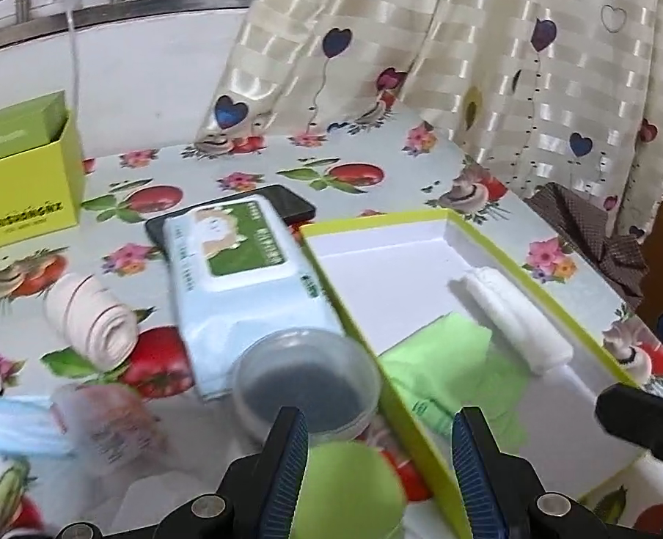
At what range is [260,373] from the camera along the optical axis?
0.688ft

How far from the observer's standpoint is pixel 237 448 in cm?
23.9

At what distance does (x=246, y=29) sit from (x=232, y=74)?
6.4cm

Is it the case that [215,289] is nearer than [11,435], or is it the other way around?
[11,435]

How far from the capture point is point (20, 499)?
0.189 meters

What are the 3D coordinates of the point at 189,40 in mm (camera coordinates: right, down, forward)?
(-193, -305, 526)

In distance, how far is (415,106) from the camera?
25.87 inches

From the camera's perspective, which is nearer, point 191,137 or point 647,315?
point 191,137

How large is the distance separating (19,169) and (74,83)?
203 millimetres

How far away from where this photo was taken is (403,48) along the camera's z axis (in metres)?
0.579

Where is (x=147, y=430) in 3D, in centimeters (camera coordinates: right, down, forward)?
(-9.6, 8.0, 20.8)

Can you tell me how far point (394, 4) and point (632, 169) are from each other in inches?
24.53

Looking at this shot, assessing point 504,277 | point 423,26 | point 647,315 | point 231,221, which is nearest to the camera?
point 231,221

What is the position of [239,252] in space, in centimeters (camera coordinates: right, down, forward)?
(-5.8, -1.1, 28.1)

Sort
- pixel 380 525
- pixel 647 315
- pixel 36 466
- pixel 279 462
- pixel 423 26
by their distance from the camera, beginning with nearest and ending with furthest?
pixel 279 462 → pixel 380 525 → pixel 36 466 → pixel 423 26 → pixel 647 315

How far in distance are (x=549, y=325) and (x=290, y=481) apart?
0.266 metres

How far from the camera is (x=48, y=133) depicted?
36.8cm

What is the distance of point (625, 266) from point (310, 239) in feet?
1.737

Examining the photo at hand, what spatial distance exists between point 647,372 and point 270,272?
301mm

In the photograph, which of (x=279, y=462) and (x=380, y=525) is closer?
(x=279, y=462)

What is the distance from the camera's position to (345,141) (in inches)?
25.27

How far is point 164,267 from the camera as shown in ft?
1.231

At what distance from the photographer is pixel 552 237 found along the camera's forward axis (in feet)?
1.322
